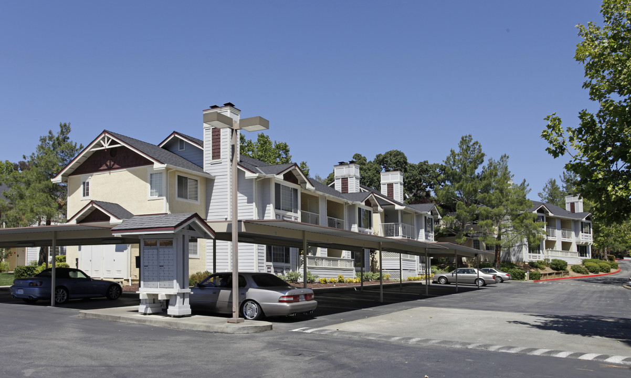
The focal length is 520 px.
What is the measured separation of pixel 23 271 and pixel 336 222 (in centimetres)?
2111

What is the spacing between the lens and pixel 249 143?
162 ft

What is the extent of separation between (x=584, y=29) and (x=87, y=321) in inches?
641

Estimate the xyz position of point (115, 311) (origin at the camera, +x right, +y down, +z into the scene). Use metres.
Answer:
(-6.27, 3.83, 16.19)

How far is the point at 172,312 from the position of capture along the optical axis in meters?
14.5

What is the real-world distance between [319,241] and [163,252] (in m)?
7.87

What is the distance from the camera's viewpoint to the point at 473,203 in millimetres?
52625

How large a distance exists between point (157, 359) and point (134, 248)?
820 inches

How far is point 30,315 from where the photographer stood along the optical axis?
598 inches

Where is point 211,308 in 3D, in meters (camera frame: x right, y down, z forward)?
(-3.16, 3.64, 15.65)

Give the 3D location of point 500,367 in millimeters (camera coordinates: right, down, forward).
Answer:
(3205, 3096, 8953)

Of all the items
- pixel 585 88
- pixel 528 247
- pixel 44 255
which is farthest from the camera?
pixel 528 247

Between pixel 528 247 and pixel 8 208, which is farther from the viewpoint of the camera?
pixel 528 247

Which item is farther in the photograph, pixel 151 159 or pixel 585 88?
pixel 151 159

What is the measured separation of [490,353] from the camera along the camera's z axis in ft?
34.5

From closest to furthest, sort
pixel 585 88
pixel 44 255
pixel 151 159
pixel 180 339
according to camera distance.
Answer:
pixel 180 339, pixel 585 88, pixel 151 159, pixel 44 255

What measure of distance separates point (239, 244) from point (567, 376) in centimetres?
2443

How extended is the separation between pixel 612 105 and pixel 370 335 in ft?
27.6

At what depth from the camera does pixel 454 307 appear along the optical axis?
20.8 m

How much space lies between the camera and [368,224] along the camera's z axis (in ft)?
145

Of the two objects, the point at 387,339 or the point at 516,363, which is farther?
the point at 387,339

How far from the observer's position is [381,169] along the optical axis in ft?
244

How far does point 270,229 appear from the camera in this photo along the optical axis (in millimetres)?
16859
